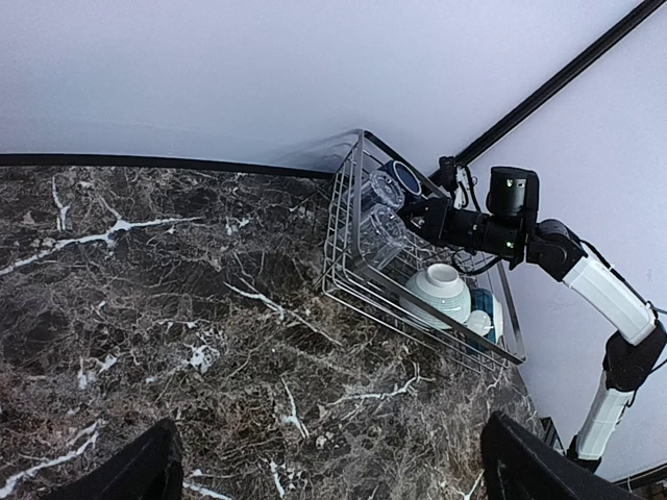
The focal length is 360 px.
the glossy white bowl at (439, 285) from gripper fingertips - 41.9 cm
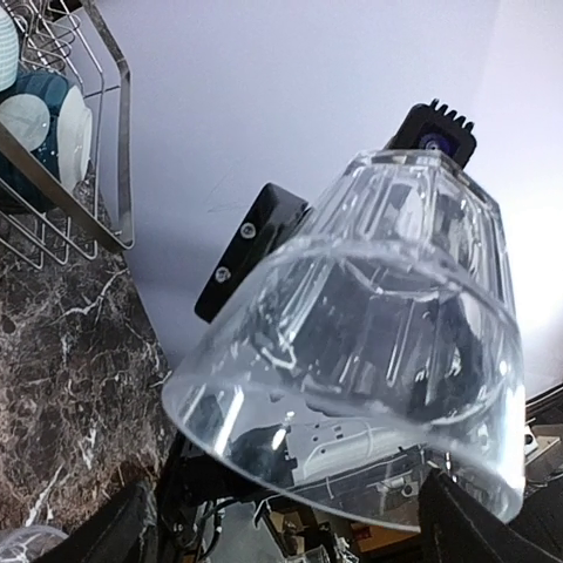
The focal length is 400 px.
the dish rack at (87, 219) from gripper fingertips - 23.2 cm
